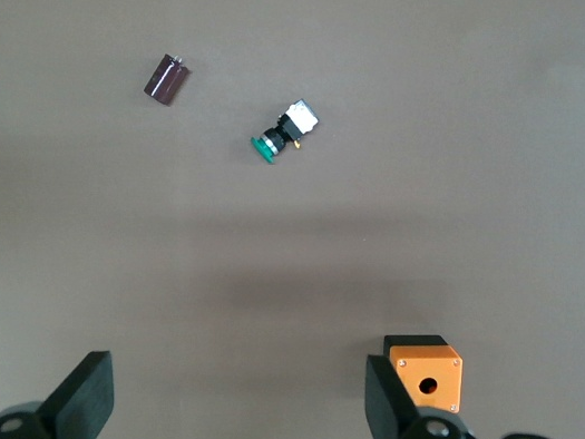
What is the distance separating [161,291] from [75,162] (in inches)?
7.71

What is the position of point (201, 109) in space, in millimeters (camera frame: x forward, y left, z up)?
(516, 111, 134)

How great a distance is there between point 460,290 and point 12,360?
603 millimetres

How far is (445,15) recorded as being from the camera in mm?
508

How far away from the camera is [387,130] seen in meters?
0.53

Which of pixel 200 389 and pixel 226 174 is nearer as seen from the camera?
pixel 226 174

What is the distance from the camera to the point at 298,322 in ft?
1.87

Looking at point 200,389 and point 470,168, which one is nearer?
point 470,168

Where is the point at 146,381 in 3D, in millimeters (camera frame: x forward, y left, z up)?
(577, 197, -219)

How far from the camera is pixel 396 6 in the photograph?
50.4cm

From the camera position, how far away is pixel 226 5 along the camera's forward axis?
1.626ft

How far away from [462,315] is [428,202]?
0.16m

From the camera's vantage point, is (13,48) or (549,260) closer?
(13,48)

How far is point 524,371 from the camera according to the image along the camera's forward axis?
1.948 ft

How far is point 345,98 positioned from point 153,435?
518mm

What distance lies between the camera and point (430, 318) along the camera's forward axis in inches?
22.66

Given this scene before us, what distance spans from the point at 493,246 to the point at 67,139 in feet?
1.81

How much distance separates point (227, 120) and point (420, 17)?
0.26 meters

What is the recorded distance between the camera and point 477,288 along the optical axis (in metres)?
0.57

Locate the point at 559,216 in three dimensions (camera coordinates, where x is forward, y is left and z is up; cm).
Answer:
(55.8, -33.7, 0.4)

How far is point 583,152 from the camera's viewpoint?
0.54m
